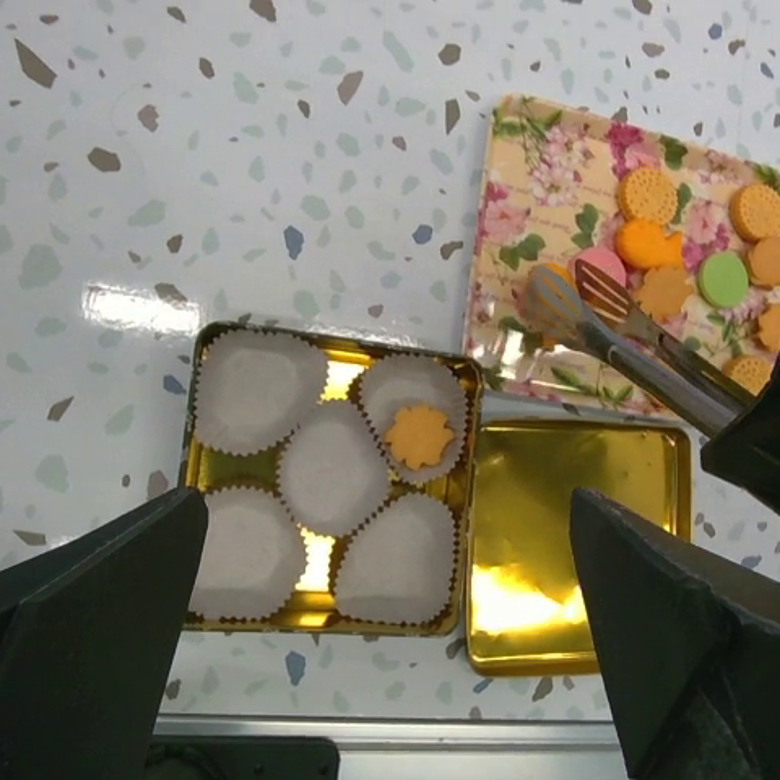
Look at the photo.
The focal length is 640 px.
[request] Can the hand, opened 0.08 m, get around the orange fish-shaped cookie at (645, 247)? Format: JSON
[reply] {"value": true}
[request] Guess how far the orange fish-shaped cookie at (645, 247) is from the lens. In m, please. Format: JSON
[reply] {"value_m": 0.459}
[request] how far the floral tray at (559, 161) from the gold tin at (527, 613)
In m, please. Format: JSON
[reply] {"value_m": 0.328}
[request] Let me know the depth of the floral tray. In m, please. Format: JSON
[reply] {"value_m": 0.467}
